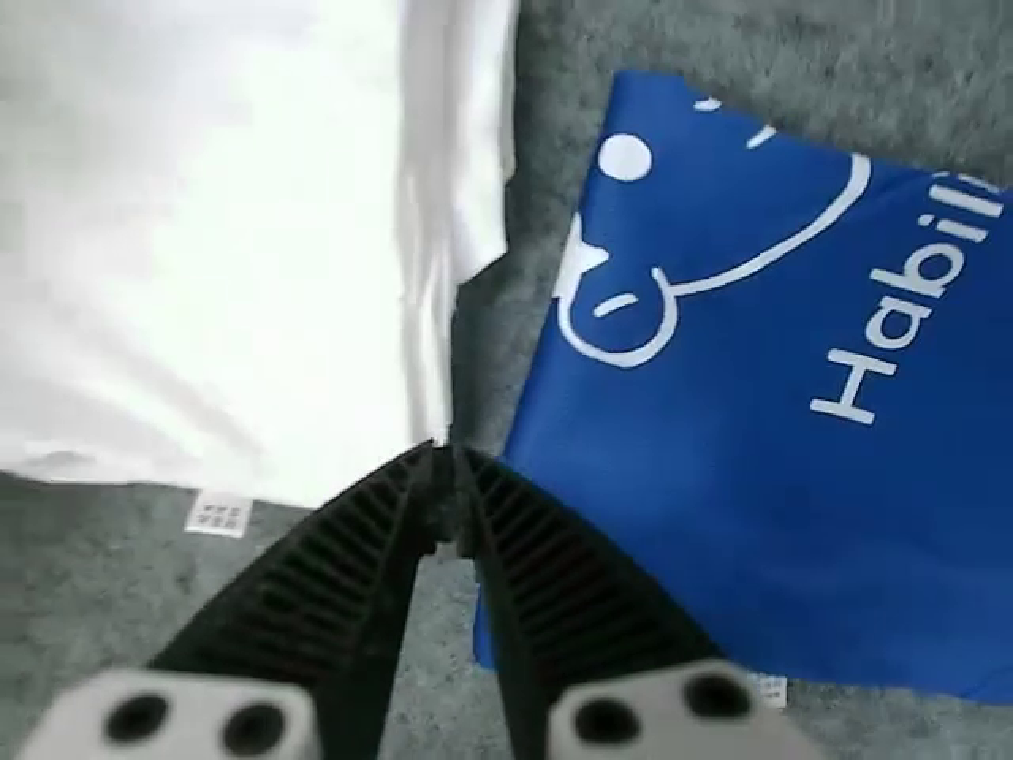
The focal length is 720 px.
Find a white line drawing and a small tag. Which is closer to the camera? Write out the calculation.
White line drawing: at (667, 326), depth ≈ 17.4 cm
Small tag: at (219, 513), depth ≈ 20.4 cm
Comparison: 17.4 < 20.4
Closer: white line drawing
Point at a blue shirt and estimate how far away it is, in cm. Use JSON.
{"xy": [744, 524], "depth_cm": 19.2}
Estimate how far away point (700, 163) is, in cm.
16.3
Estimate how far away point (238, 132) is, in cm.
17.3
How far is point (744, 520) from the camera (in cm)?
19.2
